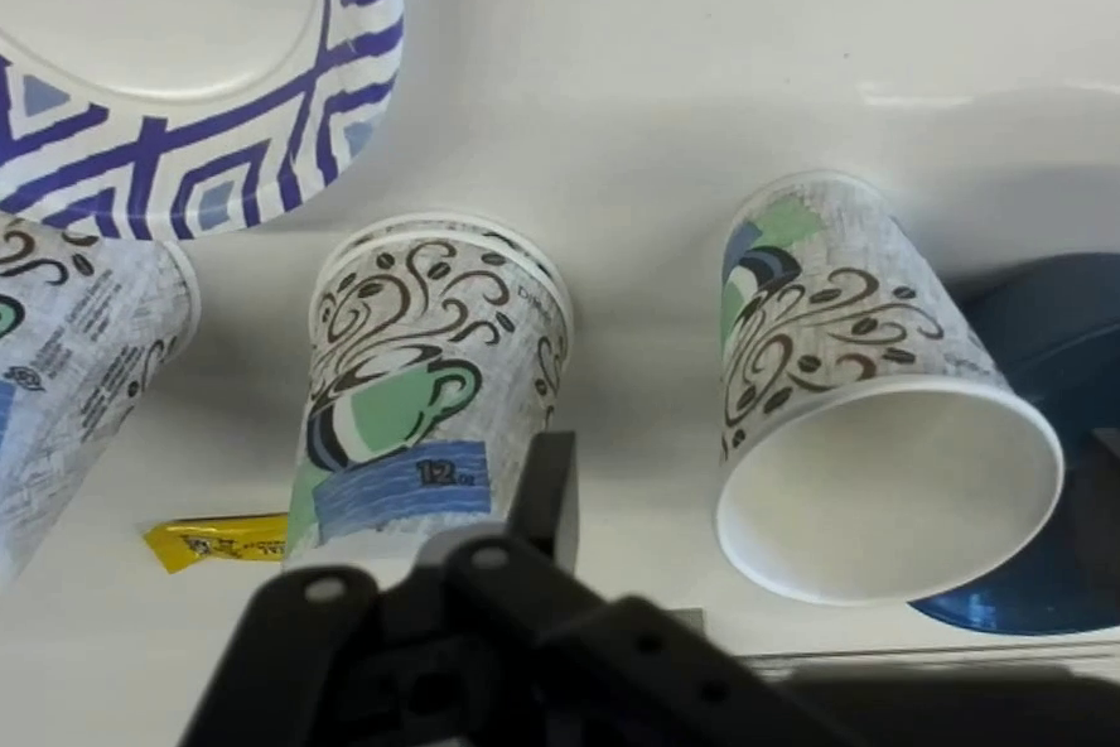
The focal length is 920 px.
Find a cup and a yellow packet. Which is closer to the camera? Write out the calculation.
Cup: at (888, 448), depth: about 27.1 cm
Yellow packet: at (211, 536), depth: about 40.9 cm
Depths: 27.1 < 40.9
Closer to the camera: cup
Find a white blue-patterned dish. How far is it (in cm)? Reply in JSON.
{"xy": [121, 42], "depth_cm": 25.7}
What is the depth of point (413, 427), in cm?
25.1
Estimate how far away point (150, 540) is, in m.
0.413
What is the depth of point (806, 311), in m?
0.242
